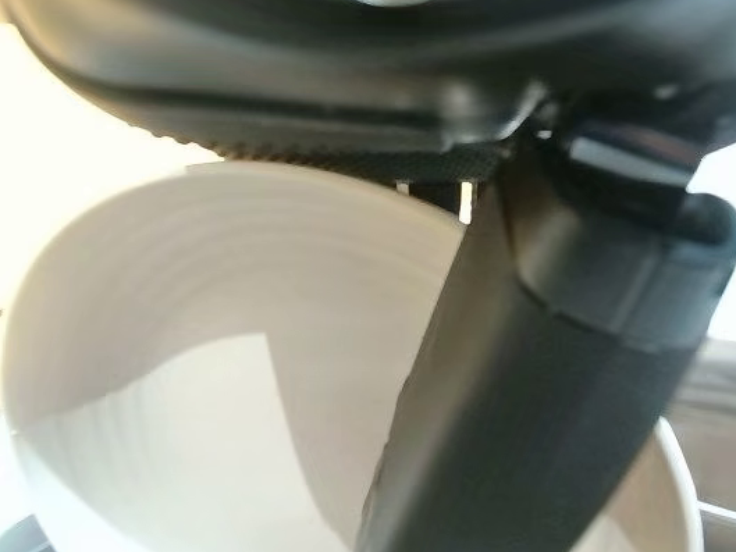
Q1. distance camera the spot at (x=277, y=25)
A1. 1.9 inches

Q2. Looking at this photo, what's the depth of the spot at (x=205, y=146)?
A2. 2.8 inches

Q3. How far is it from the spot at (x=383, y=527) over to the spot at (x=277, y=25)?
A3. 3.0 inches

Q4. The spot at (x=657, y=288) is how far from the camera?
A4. 1.8 inches

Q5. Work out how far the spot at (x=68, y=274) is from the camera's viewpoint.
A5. 4.4 inches

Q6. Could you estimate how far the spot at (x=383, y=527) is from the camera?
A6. 2.9 inches

